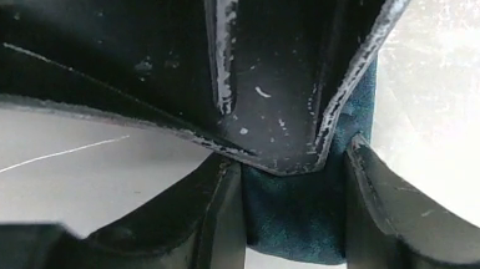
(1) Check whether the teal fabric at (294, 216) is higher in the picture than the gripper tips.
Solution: No.
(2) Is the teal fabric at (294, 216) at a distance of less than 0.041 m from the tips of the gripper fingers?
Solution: Yes.
